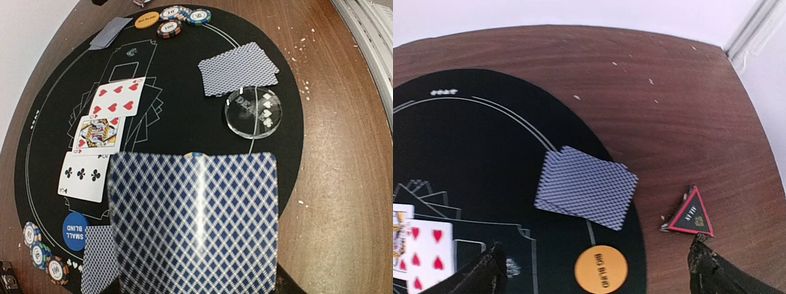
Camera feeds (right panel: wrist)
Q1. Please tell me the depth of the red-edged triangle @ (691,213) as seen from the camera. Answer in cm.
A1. roughly 20 cm

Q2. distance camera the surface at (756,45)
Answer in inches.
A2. roughly 13 in

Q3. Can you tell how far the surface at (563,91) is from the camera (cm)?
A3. roughly 26 cm

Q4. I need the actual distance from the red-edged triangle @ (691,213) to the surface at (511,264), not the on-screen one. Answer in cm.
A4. roughly 19 cm

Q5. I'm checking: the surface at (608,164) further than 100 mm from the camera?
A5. yes

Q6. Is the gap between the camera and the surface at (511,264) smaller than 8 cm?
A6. no

